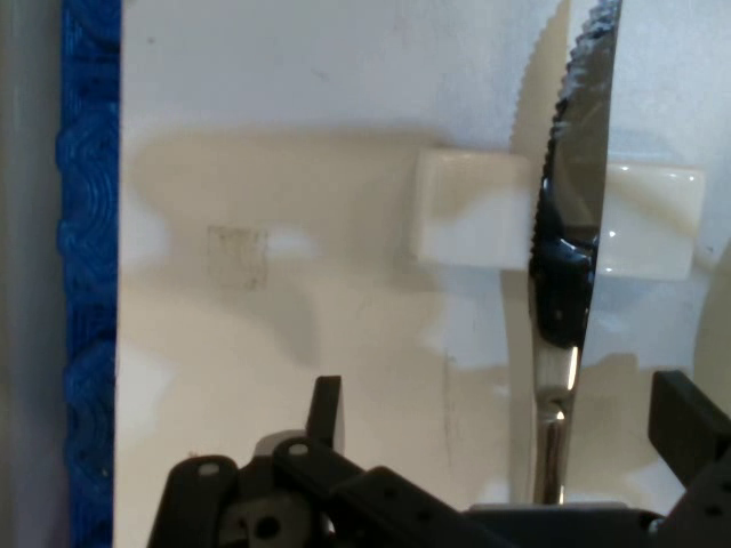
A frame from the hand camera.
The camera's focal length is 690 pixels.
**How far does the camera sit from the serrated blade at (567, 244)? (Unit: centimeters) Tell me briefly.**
Maybe 18.5cm.

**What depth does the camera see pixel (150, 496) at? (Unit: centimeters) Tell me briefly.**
About 23.5cm.

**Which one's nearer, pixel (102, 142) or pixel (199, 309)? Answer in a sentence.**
Pixel (199, 309) is closest.

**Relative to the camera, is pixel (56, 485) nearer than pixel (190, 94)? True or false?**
False.

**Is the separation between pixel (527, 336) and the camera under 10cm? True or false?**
False.

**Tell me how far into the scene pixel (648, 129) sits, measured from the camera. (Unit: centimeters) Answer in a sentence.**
I'd say 19.6cm.

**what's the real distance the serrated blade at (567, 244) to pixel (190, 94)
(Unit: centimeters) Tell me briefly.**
~11.7cm

